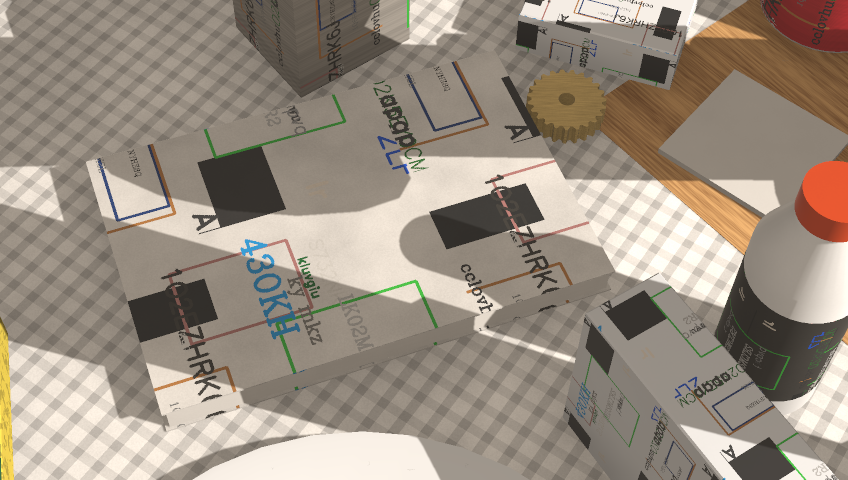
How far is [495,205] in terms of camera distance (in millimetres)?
668

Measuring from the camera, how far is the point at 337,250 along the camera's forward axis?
2.135 feet

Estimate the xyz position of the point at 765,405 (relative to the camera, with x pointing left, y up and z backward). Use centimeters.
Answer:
(-13.2, -6.4, -52.2)

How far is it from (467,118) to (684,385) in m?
0.225

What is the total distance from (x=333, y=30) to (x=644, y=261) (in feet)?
0.654

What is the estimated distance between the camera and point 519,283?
2.106 feet

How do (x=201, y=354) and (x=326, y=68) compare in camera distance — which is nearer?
(x=201, y=354)

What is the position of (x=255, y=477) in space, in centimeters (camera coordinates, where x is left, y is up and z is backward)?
(7.3, -10.3, -58.6)

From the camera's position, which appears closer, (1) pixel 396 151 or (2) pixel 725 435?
(2) pixel 725 435

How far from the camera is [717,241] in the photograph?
678 millimetres

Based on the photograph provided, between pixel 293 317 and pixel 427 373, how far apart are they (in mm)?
68

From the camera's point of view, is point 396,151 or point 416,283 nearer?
point 416,283

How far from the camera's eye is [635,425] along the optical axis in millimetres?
552

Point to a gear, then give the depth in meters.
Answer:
[566,106], 0.711 meters

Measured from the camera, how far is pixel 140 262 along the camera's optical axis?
0.645 metres

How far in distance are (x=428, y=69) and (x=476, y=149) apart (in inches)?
2.32

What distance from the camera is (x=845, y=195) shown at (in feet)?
1.713

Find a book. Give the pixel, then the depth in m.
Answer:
(340, 235), 0.656 m

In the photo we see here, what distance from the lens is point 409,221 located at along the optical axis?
66.1 centimetres
